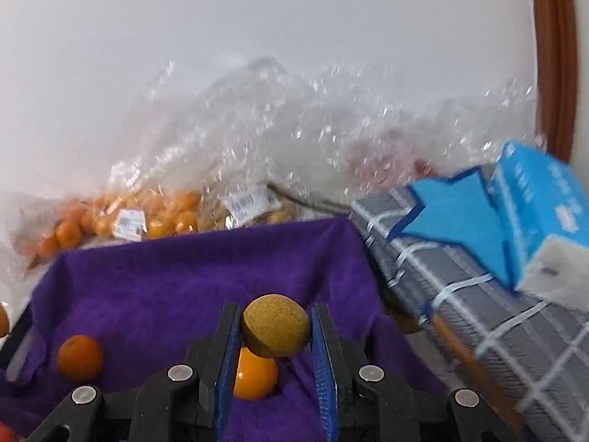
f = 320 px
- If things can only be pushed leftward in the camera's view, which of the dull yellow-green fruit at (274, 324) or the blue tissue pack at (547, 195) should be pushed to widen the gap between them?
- The dull yellow-green fruit
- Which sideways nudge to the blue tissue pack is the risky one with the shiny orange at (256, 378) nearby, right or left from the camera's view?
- Left
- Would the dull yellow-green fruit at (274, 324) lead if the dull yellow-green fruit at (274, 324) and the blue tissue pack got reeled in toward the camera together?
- Yes
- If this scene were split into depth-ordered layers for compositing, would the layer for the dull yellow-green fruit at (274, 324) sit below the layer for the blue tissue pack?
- No
